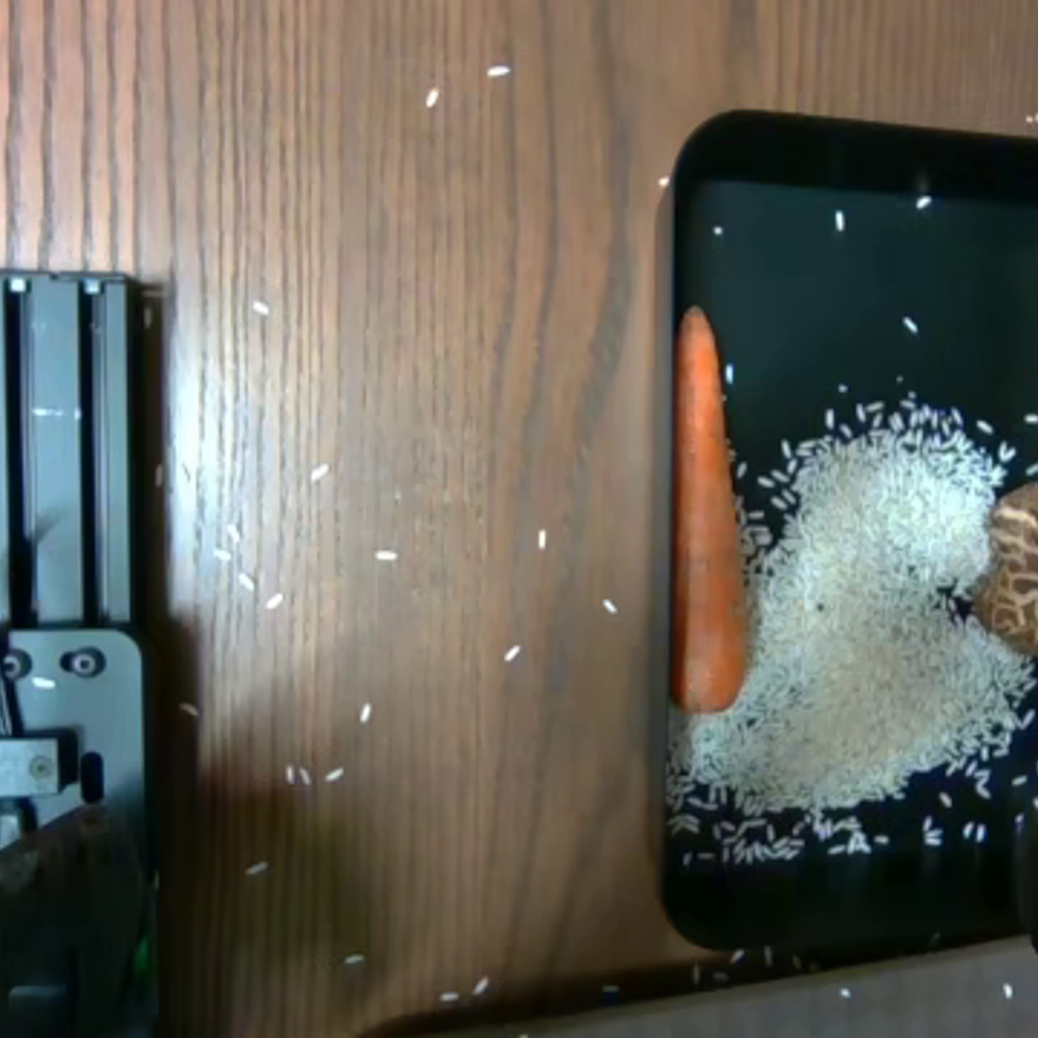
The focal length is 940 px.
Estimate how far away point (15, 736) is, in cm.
26.4
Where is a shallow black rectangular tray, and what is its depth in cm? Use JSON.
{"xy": [1025, 263], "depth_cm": 35.1}
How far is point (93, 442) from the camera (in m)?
0.275
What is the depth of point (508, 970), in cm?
33.4
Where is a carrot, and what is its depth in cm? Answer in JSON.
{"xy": [710, 595], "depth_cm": 30.9}
